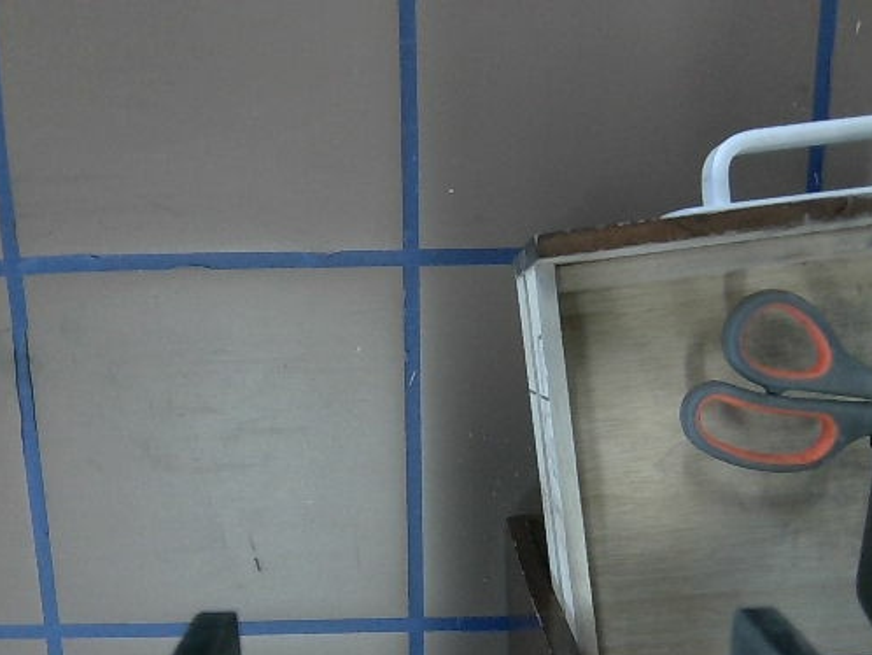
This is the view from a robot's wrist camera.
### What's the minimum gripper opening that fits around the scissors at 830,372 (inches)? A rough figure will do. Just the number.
3

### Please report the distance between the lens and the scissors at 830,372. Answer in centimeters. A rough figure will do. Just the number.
38

